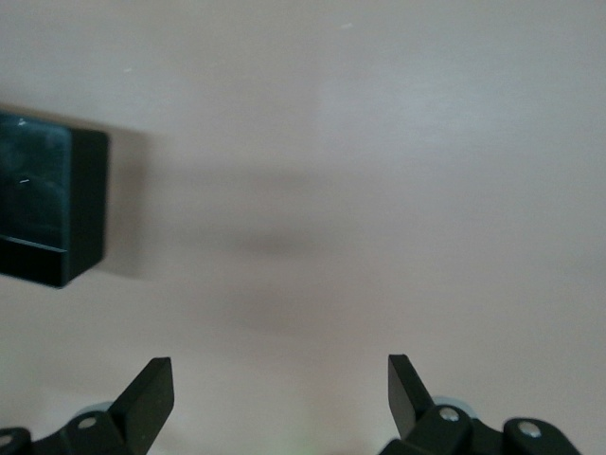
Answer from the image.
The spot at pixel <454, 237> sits 546 millimetres from the camera.
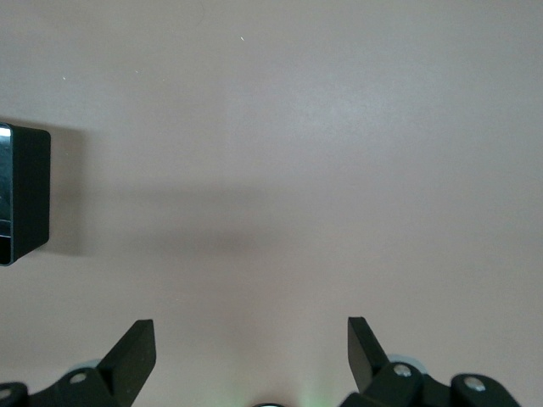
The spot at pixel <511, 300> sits 643 millimetres from the camera.
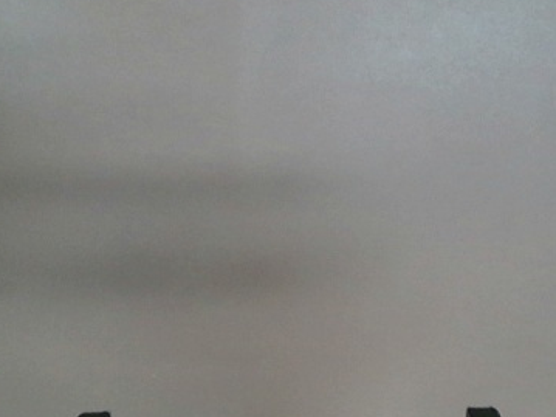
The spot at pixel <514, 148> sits 590 millimetres from the camera.
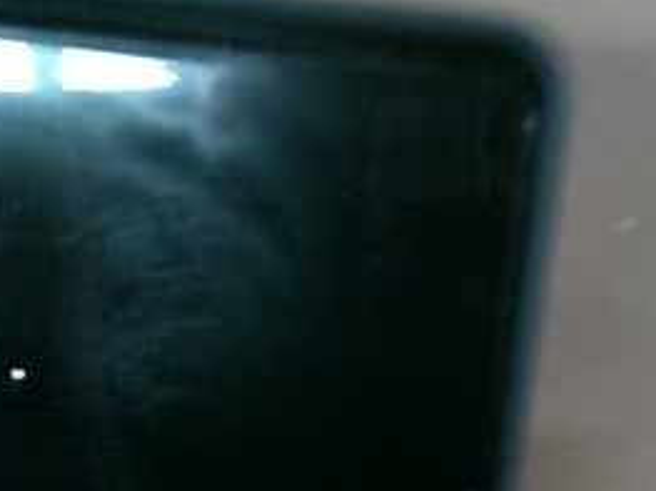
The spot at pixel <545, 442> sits 288 millimetres from the camera.
